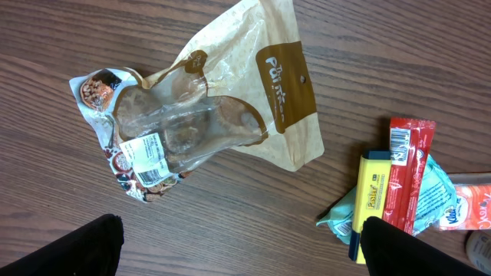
Is the target, the red packet at (406, 176), left or right of where the fingers are?

right

side-to-side offset of the teal pack at (433, 201) from fingertips
[mm]

174 mm right

What lateral offset separates the yellow box at (374, 201) from the gripper's fingertips in mm?

119 mm right

